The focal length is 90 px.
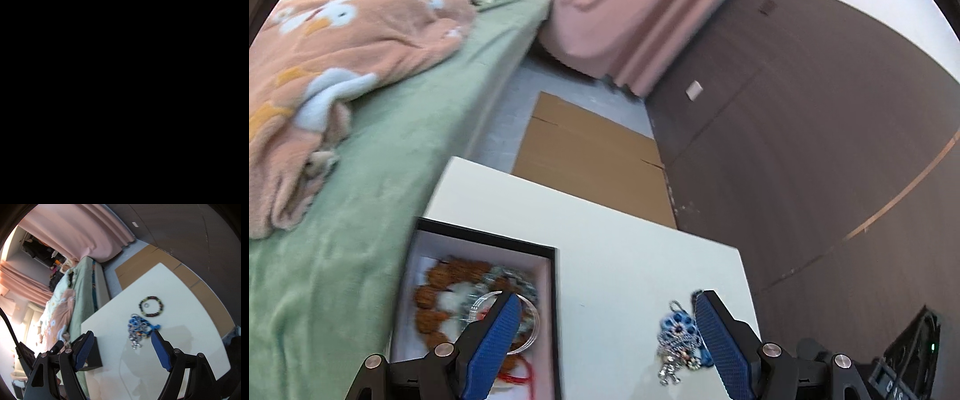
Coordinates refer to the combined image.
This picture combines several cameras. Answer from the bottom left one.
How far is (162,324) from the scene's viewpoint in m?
0.194

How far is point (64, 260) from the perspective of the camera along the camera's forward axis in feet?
5.238

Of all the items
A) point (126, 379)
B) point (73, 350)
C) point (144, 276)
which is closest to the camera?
point (73, 350)

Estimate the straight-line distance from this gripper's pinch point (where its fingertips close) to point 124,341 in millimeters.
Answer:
125

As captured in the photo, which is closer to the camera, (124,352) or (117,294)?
(124,352)

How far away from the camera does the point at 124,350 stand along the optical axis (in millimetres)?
229

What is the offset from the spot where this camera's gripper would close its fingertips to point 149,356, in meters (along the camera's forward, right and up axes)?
(0.054, 0.062, -0.073)

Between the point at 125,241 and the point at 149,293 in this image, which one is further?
the point at 125,241

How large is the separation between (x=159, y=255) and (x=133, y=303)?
2.946ft

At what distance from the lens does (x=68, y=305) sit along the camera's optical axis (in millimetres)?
604

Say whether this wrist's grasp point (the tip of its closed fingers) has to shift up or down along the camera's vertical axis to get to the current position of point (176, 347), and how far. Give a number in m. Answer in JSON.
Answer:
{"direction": "down", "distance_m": 0.045}

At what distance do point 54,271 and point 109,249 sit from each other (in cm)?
170.3

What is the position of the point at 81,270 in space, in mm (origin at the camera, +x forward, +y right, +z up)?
(896, -446, 413)

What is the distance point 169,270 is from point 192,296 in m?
0.107

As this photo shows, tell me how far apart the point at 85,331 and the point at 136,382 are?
0.285 meters

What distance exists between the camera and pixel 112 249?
1222 millimetres

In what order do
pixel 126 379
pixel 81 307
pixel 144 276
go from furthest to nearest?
pixel 81 307
pixel 144 276
pixel 126 379

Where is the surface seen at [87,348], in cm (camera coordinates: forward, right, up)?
(8.8, -3.6, -4.3)

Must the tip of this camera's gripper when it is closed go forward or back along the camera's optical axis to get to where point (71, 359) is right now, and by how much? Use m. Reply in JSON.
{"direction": "back", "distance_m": 0.066}

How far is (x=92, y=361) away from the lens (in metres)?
0.230

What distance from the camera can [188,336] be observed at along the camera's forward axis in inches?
5.71

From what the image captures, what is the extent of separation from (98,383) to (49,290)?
6.834 ft

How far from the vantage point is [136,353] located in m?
0.206

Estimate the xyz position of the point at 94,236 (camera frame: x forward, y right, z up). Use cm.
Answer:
(102.7, -40.5, 106.0)

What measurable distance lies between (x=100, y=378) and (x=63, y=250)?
1623 millimetres

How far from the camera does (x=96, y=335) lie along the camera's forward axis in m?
0.321
